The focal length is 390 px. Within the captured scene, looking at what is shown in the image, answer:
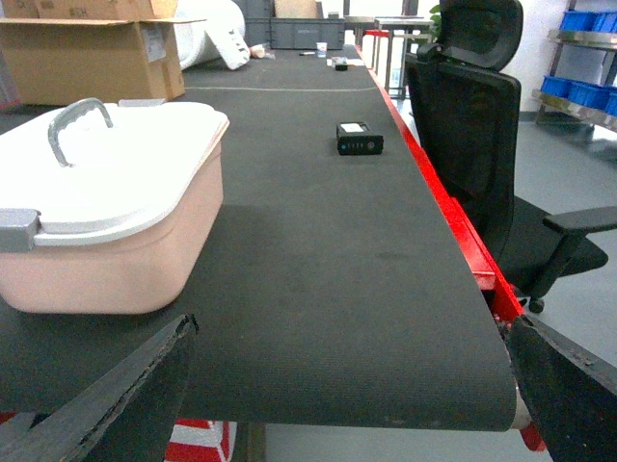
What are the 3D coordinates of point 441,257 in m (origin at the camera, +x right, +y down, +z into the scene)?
(0.168, 0.026, 0.512)

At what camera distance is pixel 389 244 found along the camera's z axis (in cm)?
54.1

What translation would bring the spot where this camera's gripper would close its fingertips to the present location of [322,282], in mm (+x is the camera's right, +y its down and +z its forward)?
(1, 31, 365)

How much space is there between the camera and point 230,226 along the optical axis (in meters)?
0.584

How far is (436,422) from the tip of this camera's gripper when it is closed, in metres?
0.306

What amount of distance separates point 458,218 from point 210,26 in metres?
1.724

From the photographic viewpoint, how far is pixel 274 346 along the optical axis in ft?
1.267

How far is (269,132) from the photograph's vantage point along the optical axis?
100.8cm

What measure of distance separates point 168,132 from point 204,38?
1.701 m

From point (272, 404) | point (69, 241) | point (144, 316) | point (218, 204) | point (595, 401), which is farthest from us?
point (218, 204)

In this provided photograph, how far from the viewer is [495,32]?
86.1 centimetres

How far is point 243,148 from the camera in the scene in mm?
901

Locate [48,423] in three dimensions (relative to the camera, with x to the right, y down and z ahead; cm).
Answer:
(-4.5, 3.2, 6.6)

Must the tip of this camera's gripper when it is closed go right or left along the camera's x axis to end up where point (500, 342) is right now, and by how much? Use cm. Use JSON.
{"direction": "right", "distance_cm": 18.0}

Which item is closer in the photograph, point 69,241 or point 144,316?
point 69,241

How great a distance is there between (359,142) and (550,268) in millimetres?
689

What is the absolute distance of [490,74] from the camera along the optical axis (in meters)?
0.830

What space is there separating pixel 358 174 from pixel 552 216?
602 millimetres

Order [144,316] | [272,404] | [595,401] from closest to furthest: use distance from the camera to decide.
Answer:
1. [595,401]
2. [272,404]
3. [144,316]

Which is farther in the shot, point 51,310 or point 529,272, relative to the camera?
point 529,272

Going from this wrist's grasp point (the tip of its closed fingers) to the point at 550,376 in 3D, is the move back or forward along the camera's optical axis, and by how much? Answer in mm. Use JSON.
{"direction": "back", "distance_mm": 18}

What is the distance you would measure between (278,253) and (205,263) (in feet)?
0.310

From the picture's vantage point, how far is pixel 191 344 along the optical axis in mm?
103

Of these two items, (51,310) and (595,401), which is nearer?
(595,401)

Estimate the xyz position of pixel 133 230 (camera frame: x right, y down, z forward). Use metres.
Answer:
(-0.142, -0.006, 0.304)

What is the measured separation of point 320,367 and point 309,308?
0.074 metres

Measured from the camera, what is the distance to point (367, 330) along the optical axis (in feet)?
1.318
